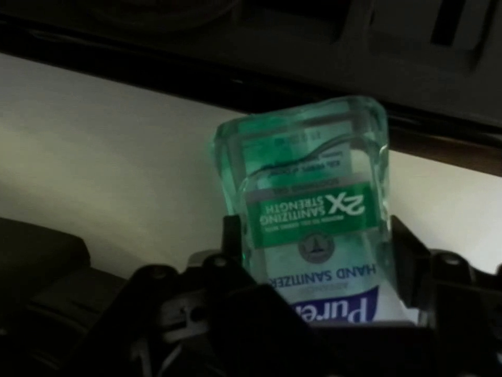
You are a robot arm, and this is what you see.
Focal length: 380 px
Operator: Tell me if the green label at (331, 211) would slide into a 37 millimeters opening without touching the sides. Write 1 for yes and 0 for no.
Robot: 1
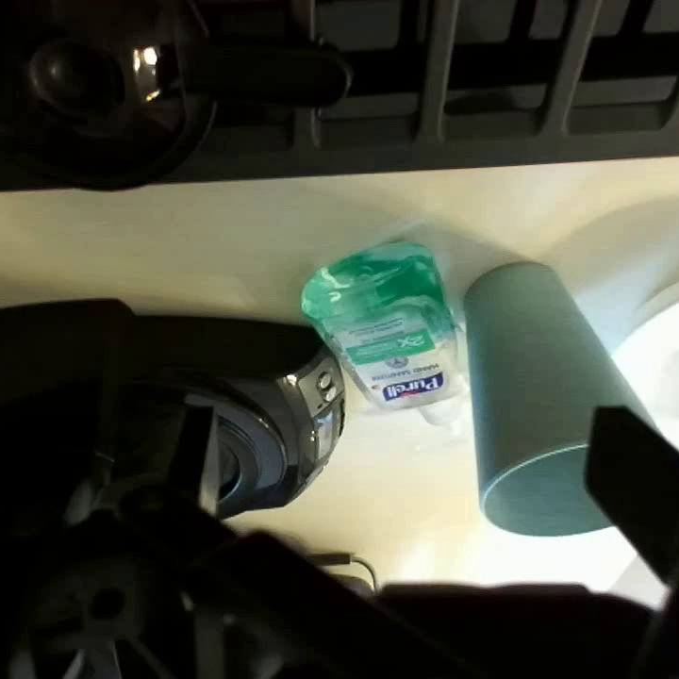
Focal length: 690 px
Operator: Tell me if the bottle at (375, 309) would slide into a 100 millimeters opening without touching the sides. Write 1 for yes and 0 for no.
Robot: 1
